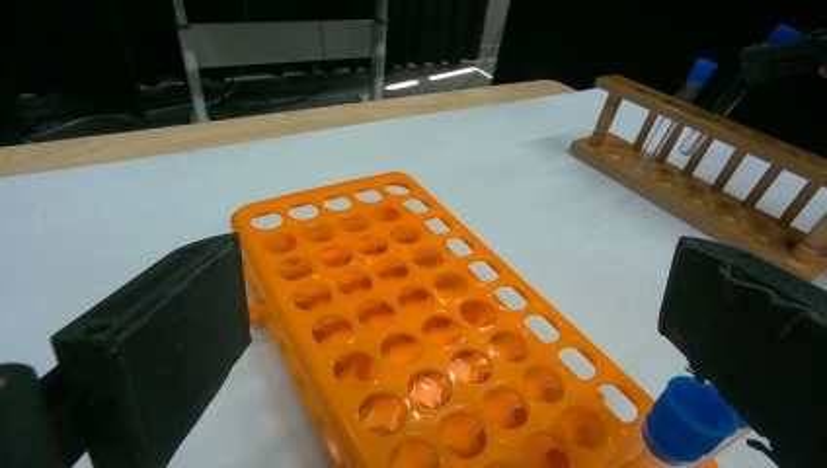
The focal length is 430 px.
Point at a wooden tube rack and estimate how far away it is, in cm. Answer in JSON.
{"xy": [722, 215], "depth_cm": 38.1}
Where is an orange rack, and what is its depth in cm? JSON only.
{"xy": [451, 375], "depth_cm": 18.0}
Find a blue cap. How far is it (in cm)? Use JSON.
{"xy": [693, 420], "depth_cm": 10.0}
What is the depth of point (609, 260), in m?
0.33
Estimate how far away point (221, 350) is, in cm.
7.7
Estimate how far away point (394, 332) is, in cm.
19.4
